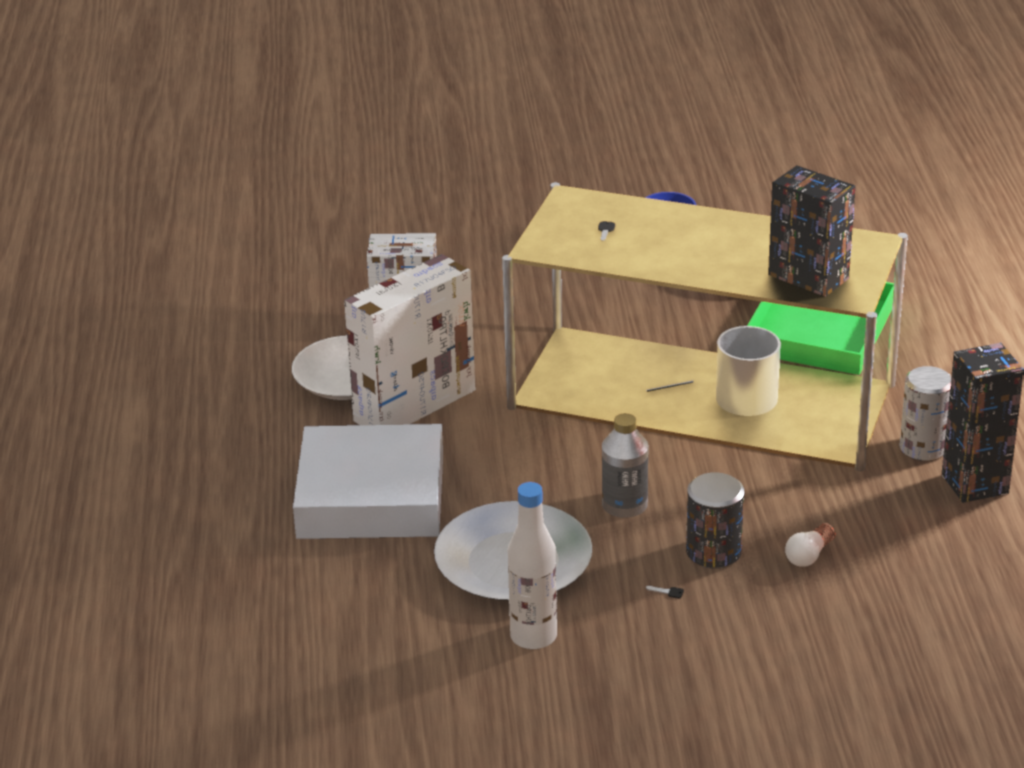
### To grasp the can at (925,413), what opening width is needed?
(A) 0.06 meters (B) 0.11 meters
A

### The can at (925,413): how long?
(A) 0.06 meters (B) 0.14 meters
B

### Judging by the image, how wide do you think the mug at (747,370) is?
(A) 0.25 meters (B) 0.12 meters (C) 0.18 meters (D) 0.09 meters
D

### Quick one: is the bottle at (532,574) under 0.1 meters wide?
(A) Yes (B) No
A

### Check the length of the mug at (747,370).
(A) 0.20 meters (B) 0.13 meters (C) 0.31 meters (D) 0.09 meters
B

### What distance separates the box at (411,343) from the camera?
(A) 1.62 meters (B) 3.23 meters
B

